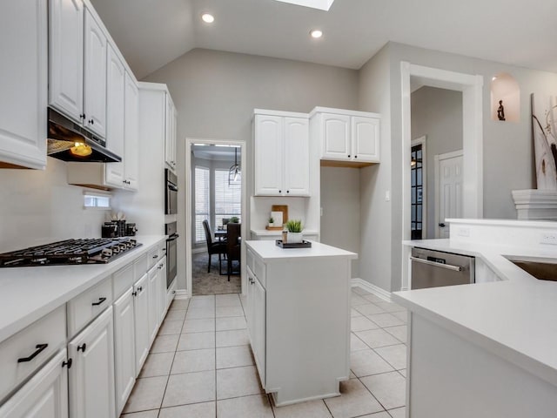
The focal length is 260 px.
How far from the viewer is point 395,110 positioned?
3.44 m

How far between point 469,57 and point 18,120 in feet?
16.3

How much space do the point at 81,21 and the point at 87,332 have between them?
1747 millimetres

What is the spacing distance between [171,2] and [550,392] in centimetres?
368

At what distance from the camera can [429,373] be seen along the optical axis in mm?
798

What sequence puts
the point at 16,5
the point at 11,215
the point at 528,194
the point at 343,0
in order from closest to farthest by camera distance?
the point at 16,5 < the point at 11,215 < the point at 343,0 < the point at 528,194

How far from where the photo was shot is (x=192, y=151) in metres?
6.54

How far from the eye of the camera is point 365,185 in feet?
13.1

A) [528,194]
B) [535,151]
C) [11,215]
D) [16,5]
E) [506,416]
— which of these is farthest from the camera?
[535,151]

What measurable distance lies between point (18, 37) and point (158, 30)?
2.27 meters

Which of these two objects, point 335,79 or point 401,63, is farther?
point 335,79

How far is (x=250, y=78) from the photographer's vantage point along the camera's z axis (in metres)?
3.85

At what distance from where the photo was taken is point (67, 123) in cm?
139

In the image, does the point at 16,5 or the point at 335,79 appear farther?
the point at 335,79

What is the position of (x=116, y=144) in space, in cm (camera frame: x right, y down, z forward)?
(-135, -53, 220)

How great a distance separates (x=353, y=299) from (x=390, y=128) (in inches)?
90.8

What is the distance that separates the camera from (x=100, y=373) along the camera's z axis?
1.21m

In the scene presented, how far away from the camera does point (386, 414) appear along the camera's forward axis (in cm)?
157

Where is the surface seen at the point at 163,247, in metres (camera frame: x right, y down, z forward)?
(-1.21, 0.40, 2.76)

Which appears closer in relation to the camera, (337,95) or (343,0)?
(343,0)

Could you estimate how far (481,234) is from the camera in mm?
2443

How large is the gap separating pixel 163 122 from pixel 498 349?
3274mm

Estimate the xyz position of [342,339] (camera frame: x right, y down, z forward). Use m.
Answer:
(0.41, 0.84, 1.70)
